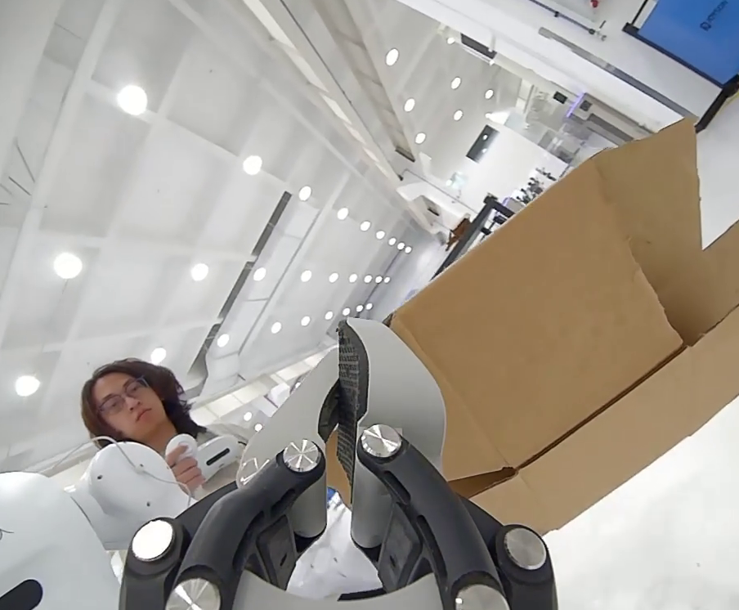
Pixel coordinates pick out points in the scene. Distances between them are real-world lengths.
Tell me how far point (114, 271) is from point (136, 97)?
1.64 metres

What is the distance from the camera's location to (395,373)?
103mm

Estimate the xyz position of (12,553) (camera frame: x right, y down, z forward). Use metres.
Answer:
(-0.293, 0.202, 0.277)

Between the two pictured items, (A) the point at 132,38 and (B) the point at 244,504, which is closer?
(B) the point at 244,504

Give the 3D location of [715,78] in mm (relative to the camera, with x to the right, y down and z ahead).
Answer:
(2564, -1692, 2906)

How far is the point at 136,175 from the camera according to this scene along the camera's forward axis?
11.802 feet

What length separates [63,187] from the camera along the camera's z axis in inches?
123.72

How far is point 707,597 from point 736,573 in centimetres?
2.9

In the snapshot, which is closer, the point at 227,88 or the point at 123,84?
the point at 123,84

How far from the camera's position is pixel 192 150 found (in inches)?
154.41

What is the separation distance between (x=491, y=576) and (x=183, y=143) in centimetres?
448.6

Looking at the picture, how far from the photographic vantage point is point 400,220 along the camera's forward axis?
21.479ft

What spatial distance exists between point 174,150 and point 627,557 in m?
4.39

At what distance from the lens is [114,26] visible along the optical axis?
292.2 centimetres

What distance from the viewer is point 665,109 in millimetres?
3087

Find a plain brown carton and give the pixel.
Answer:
[555,327]

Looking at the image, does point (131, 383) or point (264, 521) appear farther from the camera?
point (131, 383)

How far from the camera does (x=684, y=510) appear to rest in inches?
13.84
